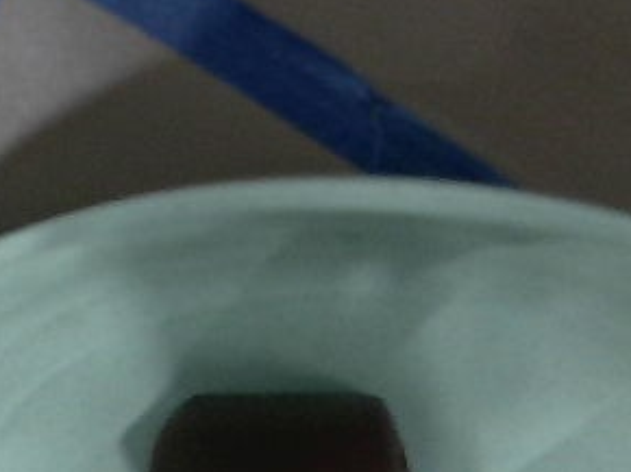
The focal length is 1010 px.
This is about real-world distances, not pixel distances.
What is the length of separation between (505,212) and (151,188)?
5.0 cm

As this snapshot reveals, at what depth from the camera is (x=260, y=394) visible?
14.1 centimetres

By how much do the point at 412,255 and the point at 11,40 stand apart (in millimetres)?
57

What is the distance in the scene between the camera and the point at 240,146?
0.127m

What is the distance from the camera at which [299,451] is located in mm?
124

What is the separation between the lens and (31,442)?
0.153m

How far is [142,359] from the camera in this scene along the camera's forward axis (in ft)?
0.467

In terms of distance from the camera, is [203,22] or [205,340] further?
[205,340]

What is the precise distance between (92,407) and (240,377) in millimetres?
24

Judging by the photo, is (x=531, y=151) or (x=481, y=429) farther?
(x=481, y=429)

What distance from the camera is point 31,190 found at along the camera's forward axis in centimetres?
13.2

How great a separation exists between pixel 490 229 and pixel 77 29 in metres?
0.055

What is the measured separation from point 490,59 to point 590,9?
0.039 ft

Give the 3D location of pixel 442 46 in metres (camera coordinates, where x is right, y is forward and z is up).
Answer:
(0.015, 0.119, 0.022)

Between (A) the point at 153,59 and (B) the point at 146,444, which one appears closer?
(A) the point at 153,59

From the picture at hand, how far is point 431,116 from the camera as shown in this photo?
0.407ft

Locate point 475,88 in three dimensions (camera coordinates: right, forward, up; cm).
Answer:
(1.9, 12.2, 1.8)

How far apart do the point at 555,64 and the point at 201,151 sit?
1.73 inches

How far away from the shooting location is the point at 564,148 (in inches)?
4.95

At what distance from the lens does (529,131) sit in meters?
0.125

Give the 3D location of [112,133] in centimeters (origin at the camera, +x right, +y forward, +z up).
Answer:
(-2.6, 12.7, 1.3)
